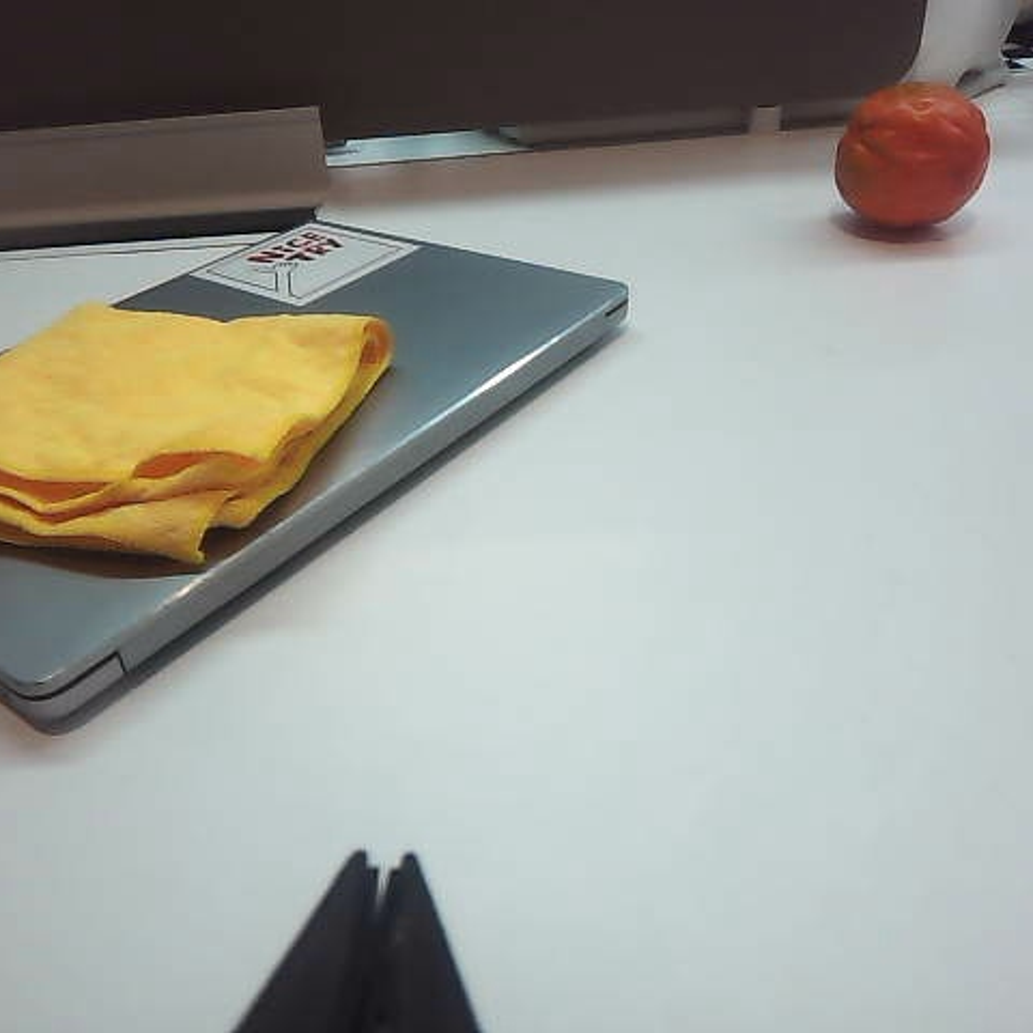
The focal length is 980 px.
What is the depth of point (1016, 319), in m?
0.460
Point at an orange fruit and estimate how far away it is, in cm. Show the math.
Pixel: (917, 145)
Endpoints: (912, 82), (912, 224)
Apparent size = 224 - 82 = 142 px
Actual size ≈ 7.4 cm
Depth = focal length · actual size / apparent size = 980 · 7.4 / 142 = 51.1 cm
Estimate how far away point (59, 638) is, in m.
0.293
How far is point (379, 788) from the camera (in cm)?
26.3
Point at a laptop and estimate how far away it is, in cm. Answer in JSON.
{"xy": [57, 629], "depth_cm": 29.6}
